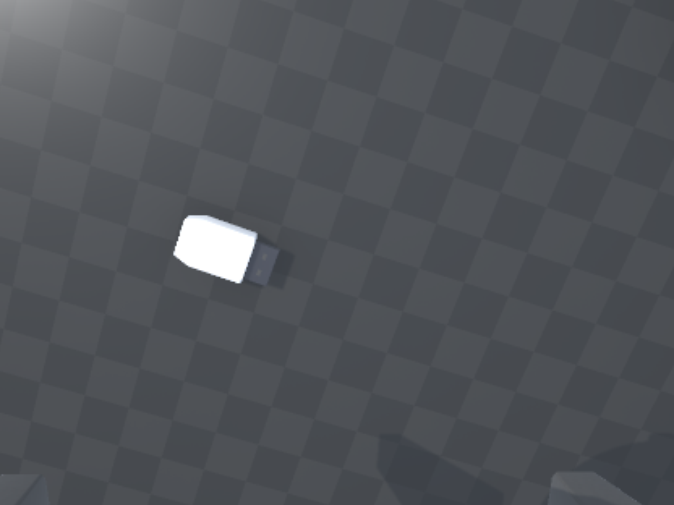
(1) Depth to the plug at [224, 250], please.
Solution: 19.6 centimeters.
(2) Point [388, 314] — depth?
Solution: 21.6 centimeters.
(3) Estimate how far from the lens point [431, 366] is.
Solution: 22.3 centimeters.
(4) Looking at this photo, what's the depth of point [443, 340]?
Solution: 22.0 centimeters.
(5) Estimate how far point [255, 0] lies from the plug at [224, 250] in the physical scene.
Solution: 8.4 centimeters.
